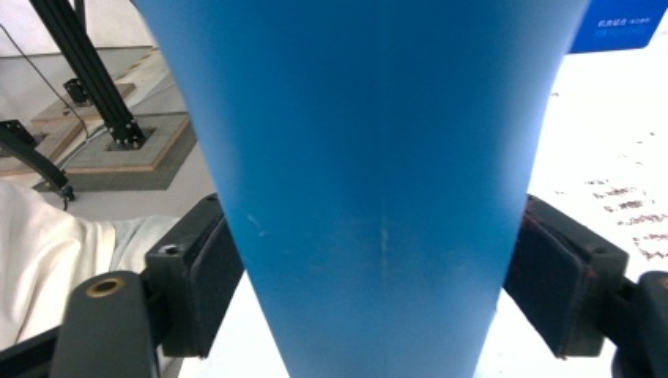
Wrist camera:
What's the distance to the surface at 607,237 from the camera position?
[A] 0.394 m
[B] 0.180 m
B
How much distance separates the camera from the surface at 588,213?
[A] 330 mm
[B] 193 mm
B
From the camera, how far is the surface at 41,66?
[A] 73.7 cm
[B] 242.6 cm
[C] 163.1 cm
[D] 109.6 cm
B
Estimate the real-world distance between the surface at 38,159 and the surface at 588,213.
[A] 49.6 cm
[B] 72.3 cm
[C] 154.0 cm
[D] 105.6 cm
C
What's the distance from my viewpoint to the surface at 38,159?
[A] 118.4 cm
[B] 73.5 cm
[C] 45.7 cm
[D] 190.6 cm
A
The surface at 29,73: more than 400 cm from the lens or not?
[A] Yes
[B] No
B
